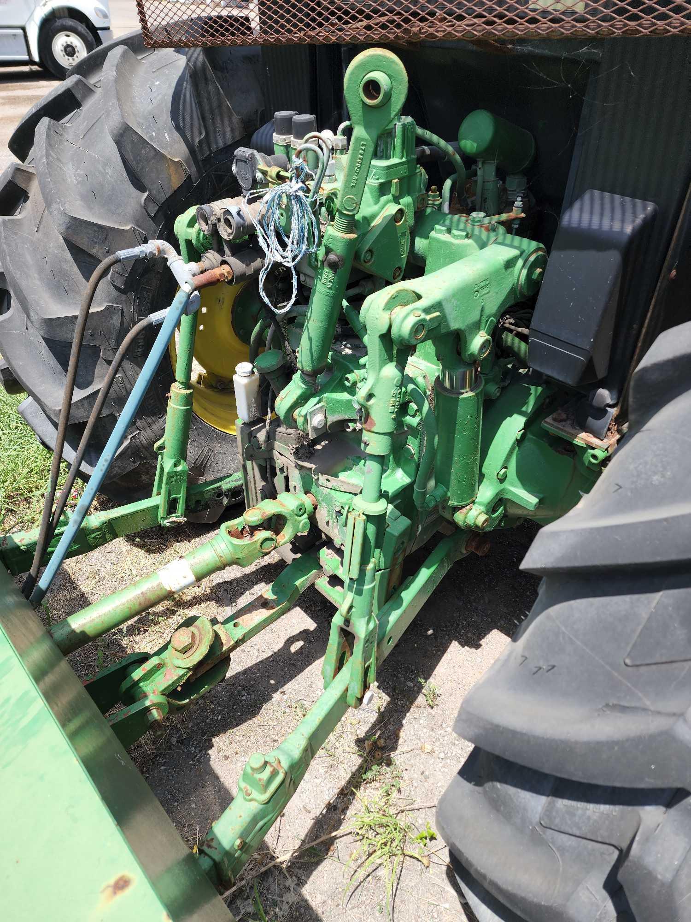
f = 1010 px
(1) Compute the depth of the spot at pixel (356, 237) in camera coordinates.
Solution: 1818 mm
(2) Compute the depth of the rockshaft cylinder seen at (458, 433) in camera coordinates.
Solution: 1916 mm
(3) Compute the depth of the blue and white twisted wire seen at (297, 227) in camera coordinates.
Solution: 1856 mm
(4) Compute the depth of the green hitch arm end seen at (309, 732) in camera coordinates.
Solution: 1777 mm
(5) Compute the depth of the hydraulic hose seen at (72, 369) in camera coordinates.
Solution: 1958 mm
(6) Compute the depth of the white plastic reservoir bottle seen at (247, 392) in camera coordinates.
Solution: 2127 mm
